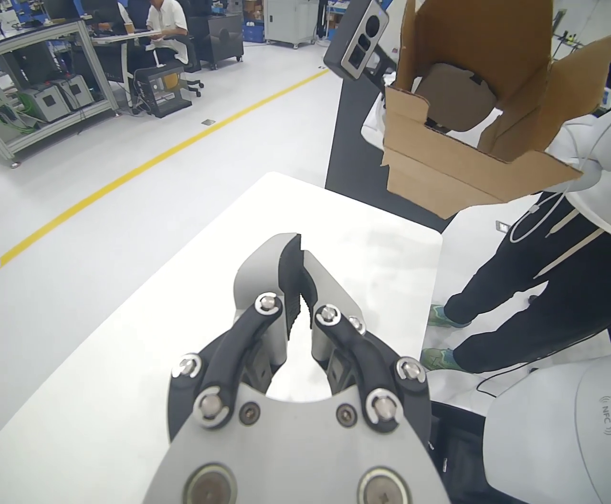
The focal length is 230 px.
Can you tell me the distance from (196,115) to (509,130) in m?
3.097

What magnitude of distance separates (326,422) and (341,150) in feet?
4.407

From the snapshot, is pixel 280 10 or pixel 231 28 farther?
pixel 280 10

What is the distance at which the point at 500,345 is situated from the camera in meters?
0.760

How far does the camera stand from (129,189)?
5.591 feet

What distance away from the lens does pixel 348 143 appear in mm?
1186

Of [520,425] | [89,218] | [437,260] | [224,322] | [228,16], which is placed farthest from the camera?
[228,16]

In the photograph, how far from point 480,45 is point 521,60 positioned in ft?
0.078

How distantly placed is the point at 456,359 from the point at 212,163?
7.043 feet

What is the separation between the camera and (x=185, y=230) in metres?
1.480

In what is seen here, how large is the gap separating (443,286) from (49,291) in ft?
7.463

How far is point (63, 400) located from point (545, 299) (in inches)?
46.03

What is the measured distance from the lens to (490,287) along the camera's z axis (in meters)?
0.851

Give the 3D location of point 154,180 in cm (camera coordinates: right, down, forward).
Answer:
(-114.6, -59.4, 177.6)

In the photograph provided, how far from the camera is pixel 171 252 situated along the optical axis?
136.7cm

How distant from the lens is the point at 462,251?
5.075ft

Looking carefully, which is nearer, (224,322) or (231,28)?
(224,322)

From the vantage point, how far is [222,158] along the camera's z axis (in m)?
2.013

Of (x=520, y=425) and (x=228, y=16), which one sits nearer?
(x=520, y=425)

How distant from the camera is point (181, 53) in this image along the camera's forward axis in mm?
2537

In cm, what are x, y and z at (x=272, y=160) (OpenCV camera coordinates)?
(-23.3, -85.9, 205.0)

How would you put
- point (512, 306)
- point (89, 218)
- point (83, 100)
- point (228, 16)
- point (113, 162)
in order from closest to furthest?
1. point (512, 306)
2. point (89, 218)
3. point (113, 162)
4. point (83, 100)
5. point (228, 16)

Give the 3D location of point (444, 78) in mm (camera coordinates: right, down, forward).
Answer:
(104, -126, 153)
